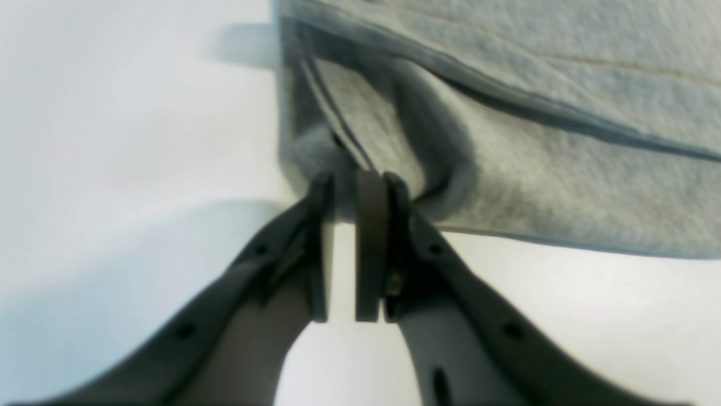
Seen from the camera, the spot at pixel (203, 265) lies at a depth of 12.9 centimetres.
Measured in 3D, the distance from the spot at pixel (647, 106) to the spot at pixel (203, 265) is 20.3 centimetres.
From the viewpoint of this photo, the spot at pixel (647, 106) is 16.1 centimetres away.
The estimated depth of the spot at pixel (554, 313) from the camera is 13.5 centimetres.
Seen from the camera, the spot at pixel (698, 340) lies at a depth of 13.8 centimetres.
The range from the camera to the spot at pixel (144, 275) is 12.7 centimetres.
